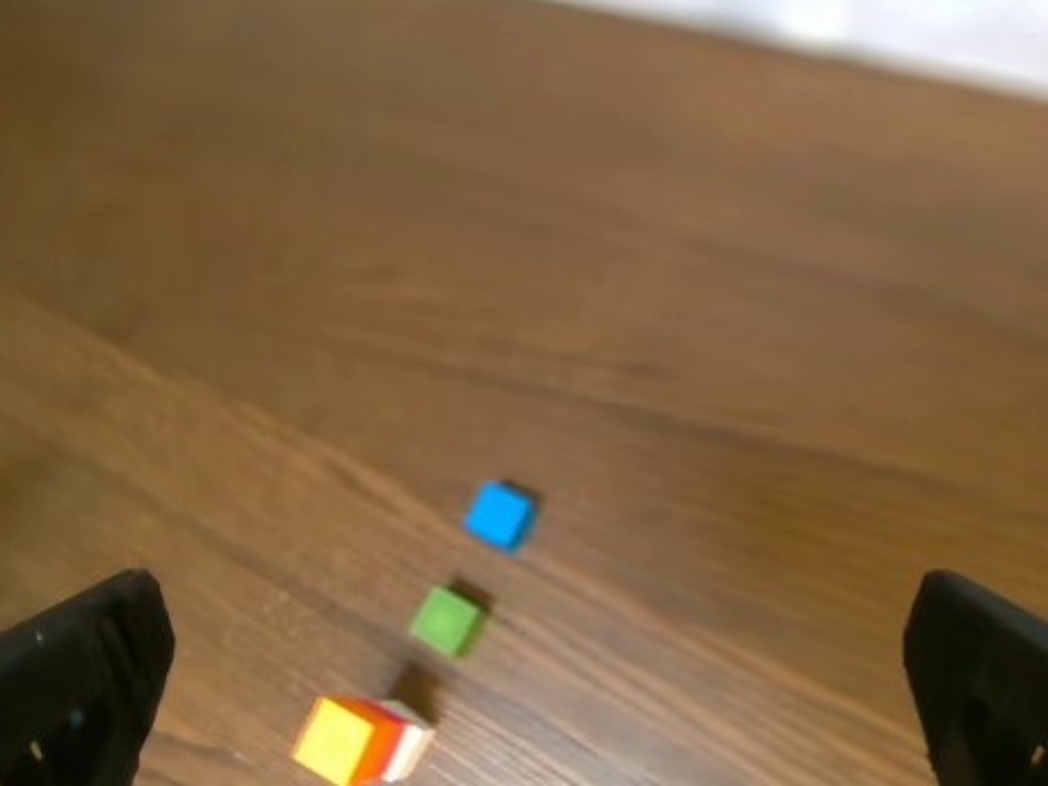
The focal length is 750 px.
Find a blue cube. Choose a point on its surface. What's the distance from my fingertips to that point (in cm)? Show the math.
Where the fingertips would meet: pixel (524, 613), depth ≈ 9.9 cm
Blue cube: pixel (496, 512), depth ≈ 38.6 cm
Ahead = object depth - fingertip depth = 38.6 - 9.9 = 28.7 cm
Right of the fingertips ≈ -1.3 cm
Down from the fingertips ≈ 3.6 cm
Total distance = sqrt(ahead^2 + right^2 + down^2) = sqrt(28.7^2 + (-1.3)^2 + 3.6^2) = 29.0 cm
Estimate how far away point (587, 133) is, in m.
0.51
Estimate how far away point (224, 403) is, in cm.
47.5
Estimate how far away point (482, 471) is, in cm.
42.5
